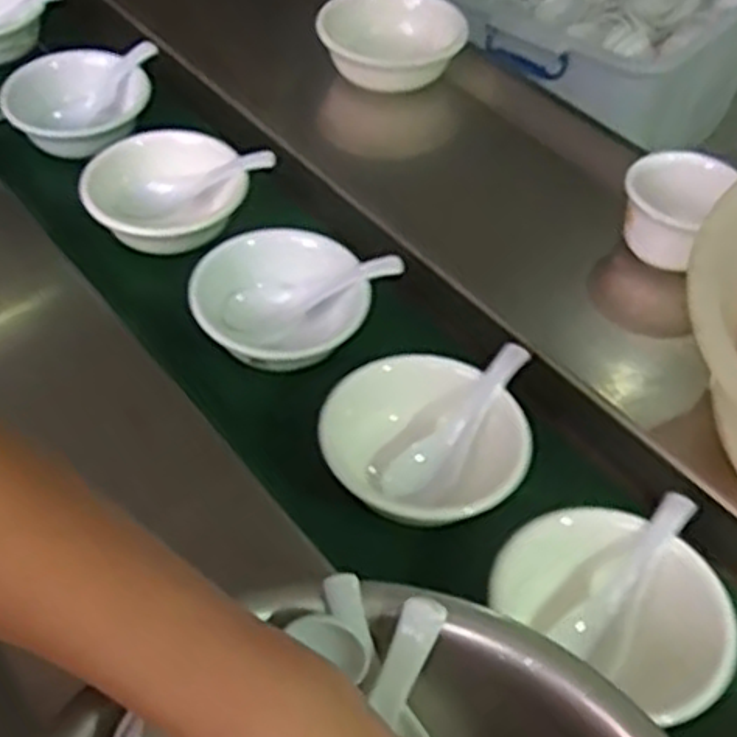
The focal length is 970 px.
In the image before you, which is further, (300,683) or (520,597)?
(520,597)

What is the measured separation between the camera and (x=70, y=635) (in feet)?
0.907

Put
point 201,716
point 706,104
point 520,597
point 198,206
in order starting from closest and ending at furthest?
point 201,716, point 520,597, point 198,206, point 706,104

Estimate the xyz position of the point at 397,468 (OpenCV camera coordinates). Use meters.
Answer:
(0.016, 0.058, 0.559)

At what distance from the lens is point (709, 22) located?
6.757 feet

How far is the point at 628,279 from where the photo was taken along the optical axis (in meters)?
0.676

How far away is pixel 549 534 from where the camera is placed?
0.502 m

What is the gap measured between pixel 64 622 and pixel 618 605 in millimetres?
310

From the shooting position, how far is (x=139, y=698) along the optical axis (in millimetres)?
273

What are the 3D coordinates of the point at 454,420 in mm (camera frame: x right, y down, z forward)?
(50, 31, 571)

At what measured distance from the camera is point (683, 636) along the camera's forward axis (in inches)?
18.67

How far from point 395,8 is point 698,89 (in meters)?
1.288

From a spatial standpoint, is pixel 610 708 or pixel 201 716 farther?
pixel 610 708

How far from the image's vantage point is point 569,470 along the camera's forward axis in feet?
2.085

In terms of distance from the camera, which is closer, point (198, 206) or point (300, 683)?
point (300, 683)

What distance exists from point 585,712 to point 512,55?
1.663 meters

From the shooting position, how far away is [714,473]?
0.547 metres

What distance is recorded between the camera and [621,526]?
20.08 inches

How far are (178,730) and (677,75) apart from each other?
70.27 inches

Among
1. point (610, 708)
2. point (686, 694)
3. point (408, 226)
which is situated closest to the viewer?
point (610, 708)

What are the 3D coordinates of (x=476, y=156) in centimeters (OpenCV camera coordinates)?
(8.5, -16.8, 78.6)

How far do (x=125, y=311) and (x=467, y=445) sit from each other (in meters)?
0.363
